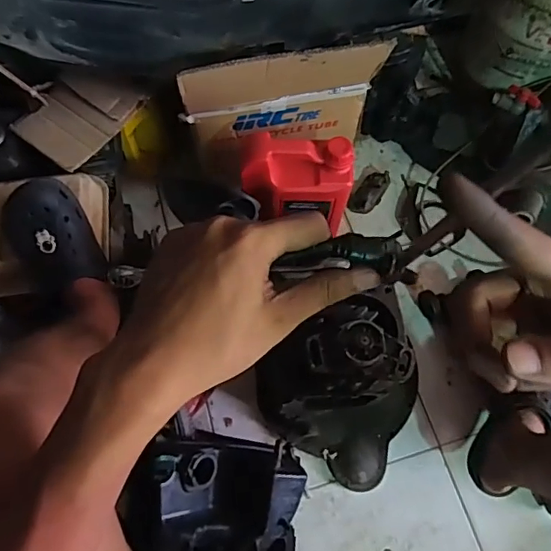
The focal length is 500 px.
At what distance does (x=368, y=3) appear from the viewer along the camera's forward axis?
2.982 ft

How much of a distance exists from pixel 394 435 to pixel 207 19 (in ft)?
2.732

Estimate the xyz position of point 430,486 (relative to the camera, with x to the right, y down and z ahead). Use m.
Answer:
(0.289, 0.393, 0.978)

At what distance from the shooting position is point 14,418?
0.306 metres

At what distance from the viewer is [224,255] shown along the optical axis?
0.854ft

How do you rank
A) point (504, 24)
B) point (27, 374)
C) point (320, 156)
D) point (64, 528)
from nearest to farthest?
point (64, 528) → point (27, 374) → point (320, 156) → point (504, 24)

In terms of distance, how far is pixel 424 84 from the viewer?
1332mm

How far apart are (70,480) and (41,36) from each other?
2.340ft

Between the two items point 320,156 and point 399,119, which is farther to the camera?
point 399,119

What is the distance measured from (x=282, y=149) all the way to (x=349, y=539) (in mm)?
705

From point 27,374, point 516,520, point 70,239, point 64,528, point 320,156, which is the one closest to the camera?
point 64,528

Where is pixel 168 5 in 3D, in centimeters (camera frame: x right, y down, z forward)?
(-18.4, -46.0, 80.7)

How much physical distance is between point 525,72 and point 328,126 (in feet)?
1.782

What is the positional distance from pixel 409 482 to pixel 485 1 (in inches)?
42.61

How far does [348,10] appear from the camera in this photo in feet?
2.976

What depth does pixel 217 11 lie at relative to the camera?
2.761ft

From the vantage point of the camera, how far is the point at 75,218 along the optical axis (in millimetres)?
717

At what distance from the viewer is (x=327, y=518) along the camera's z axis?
951mm

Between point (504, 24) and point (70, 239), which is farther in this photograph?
point (504, 24)

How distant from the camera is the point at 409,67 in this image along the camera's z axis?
3.875ft

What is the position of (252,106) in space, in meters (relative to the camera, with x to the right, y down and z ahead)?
(-0.044, -0.320, 0.915)

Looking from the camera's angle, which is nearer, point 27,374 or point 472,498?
point 27,374

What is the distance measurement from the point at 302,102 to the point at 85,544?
830 mm
